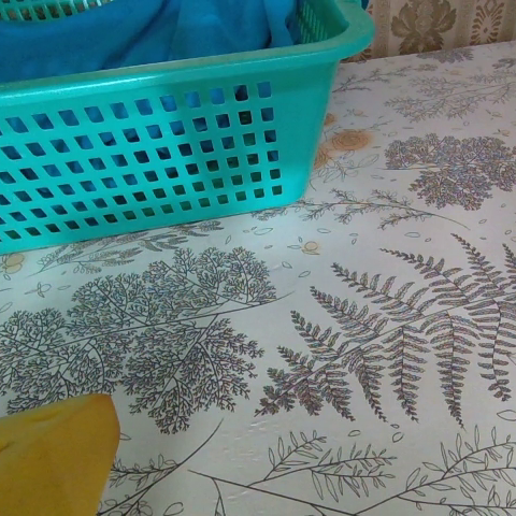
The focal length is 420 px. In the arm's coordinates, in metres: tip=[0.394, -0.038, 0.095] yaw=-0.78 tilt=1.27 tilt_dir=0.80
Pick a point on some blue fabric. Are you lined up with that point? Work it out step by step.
Blue fabric: pixel (123, 32)
Going straight down, the gripper lands at: (336, 514)
Gap right in the picture ≈ -0.127 m
Gap up in the picture ≈ 0.258 m
Picture right, in the arm's axes = (cos(yaw), sin(yaw)) = (cos(-0.78), sin(-0.78)) = (0.711, -0.703)
Picture up, in the arm's axes = (-sin(yaw), cos(yaw)) = (0.703, 0.711)
Move = gap right × picture right + gap up × picture up = -0.127 × (0.711, -0.703) + 0.258 × (0.703, 0.711) = (0.091, 0.273) m
Goal = tip + move = (0.394, -0.038) + (0.091, 0.273) = (0.485, 0.235) m
Distance to move = √(0.091² + 0.273²) = 0.288 m
Lined up (within 0.02 m)? 0.288 ≥ 0.02, so no
